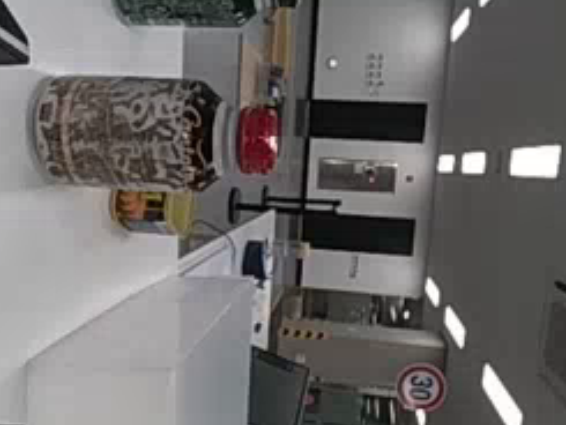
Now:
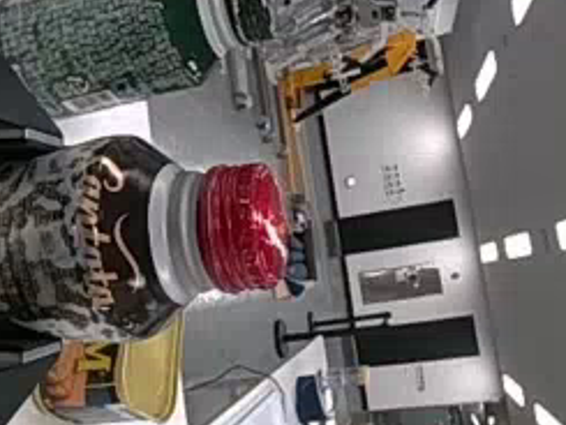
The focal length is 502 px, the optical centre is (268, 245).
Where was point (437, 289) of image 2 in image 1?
[390, 188]
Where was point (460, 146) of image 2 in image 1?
[449, 51]
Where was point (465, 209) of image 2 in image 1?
[436, 116]
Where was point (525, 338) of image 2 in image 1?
[455, 248]
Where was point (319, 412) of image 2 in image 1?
[261, 272]
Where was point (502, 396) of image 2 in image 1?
[421, 295]
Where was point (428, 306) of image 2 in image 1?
[377, 202]
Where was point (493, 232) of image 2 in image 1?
[455, 144]
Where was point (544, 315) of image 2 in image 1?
[477, 231]
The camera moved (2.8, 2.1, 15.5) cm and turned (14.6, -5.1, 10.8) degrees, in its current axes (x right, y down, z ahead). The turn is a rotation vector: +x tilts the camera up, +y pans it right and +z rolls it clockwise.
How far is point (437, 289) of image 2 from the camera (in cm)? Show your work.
Match in image 1: (390, 188)
Lens distortion: small
Corrected for the turn = (390, 188) rotated by (-14.6, 5.1, -10.8) degrees = (437, 289)
Disparity in x = 437 - 437 = 0 px, too small to triangulate
Estimated depth ≈ 1002.1 cm
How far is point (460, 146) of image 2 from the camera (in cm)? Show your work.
Match in image 1: (449, 51)
Lens distortion: small
Corrected for the turn = (449, 51) rotated by (-14.6, 5.1, -10.8) degrees = (459, 150)
Disparity in y = 150 - 146 = 4 px, too small to triangulate
Estimated depth ≈ 1003.6 cm
